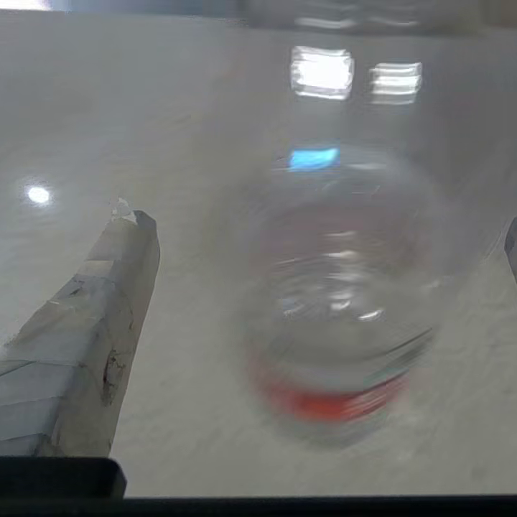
Am I right that the bottle at (343, 248) is wider than 0.038m? True or false?
True.

What's the depth of the bottle at (343, 248) in this frame (meters)? Roughly is fine.
0.24m.

